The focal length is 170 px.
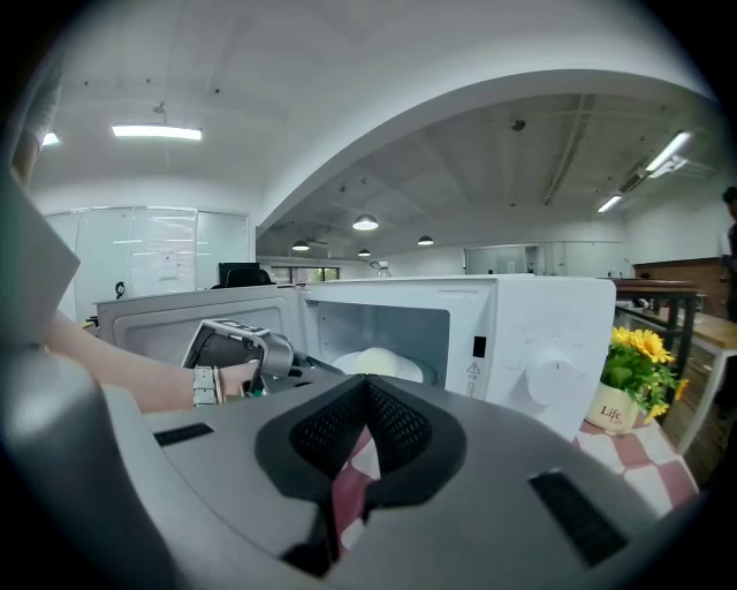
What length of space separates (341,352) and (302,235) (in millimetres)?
5044

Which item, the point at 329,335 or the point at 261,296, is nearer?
the point at 261,296

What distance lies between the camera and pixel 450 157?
7.543 ft

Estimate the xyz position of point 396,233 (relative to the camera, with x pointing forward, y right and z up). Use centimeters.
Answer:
(523.6, 82.7, 188.8)

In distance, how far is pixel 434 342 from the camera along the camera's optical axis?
43.5 cm

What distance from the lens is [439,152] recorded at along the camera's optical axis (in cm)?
224.0

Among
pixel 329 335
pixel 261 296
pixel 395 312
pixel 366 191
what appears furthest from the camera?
pixel 366 191

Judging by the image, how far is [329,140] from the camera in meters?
1.319

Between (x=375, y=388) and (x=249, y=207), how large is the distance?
3637mm

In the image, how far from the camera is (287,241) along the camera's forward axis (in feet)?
15.060

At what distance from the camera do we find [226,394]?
10.5 centimetres

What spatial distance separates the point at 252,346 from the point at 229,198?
3552 millimetres

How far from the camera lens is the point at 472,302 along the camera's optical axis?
0.157m

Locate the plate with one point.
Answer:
(347, 362)

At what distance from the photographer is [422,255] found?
16.721 ft

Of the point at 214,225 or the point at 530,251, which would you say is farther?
the point at 530,251

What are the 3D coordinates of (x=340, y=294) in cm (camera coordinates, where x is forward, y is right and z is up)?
(27.3, -4.7, -0.1)

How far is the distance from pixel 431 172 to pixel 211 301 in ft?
12.004
